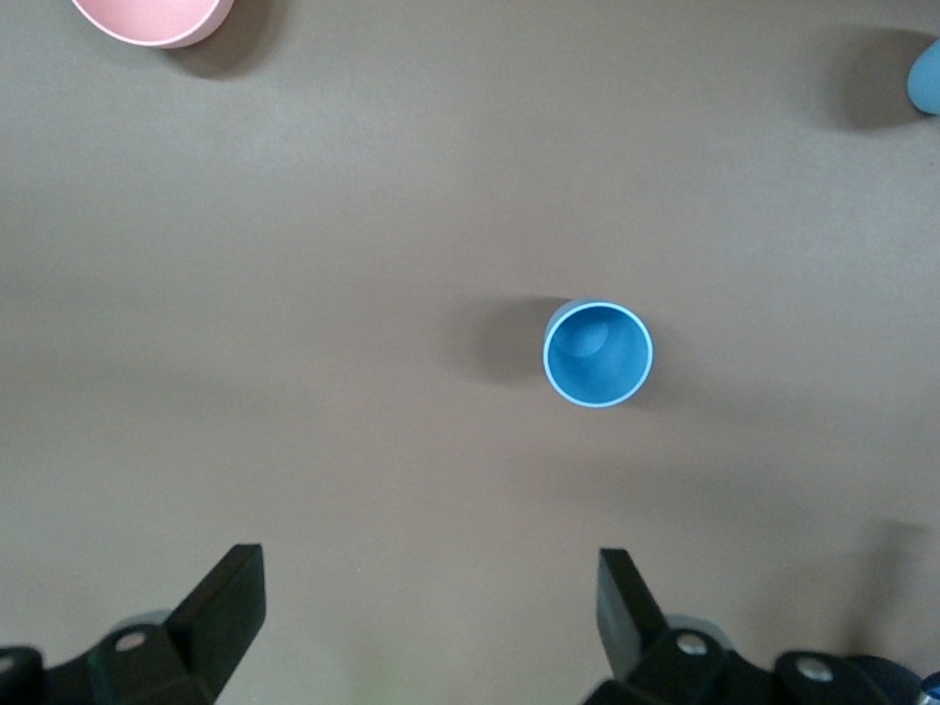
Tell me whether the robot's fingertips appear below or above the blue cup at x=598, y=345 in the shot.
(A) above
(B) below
B

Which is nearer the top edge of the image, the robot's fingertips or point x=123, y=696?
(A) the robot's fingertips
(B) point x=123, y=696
A

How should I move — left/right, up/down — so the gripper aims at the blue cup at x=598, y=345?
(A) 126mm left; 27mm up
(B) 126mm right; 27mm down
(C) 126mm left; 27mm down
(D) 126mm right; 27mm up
D

